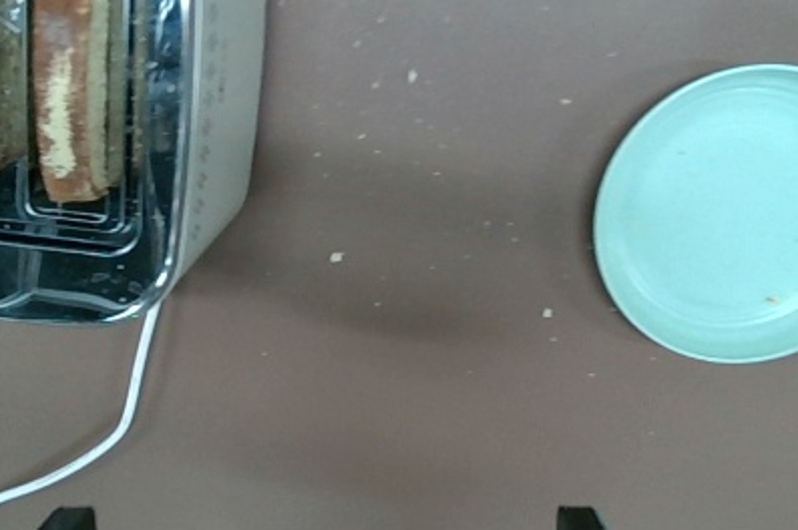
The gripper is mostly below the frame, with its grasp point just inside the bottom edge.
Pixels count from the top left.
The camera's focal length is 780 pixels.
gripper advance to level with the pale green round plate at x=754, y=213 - 35 cm
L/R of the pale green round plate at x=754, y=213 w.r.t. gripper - right
